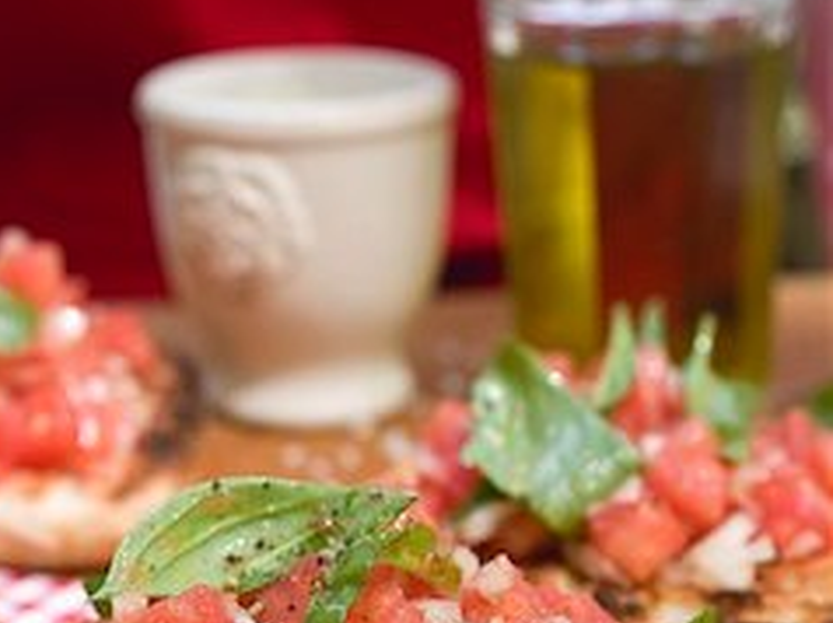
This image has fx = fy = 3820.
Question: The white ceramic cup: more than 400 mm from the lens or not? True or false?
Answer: True.

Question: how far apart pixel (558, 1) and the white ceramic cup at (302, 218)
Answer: Around 62 mm.

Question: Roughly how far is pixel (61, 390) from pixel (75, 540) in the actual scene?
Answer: I'd say 39 mm.

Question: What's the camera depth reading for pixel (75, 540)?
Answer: Close to 645 mm.

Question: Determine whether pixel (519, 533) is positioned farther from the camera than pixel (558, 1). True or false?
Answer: False.

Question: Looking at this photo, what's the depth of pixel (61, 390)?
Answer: Its depth is about 675 mm.

